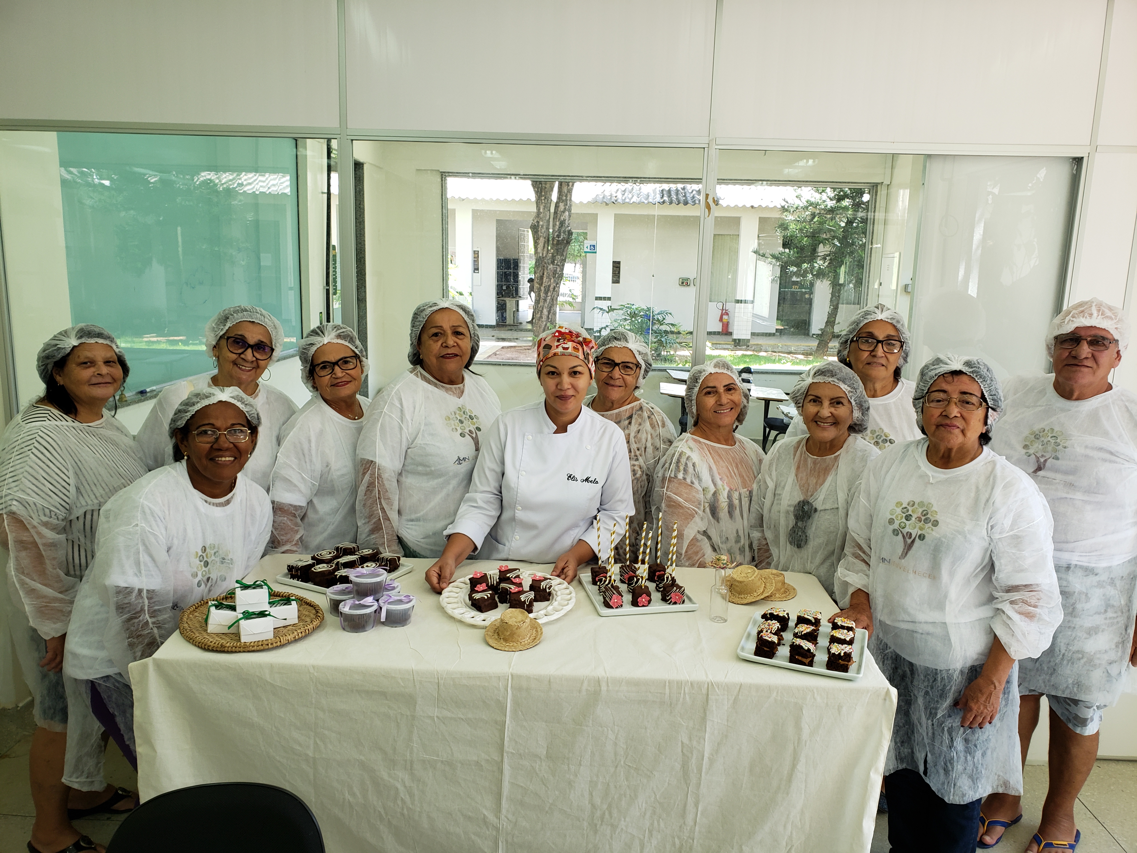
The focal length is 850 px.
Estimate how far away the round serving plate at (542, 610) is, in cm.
215.9
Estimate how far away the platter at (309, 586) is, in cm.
243.0
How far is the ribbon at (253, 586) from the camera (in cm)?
192.2
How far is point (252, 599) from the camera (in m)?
1.993
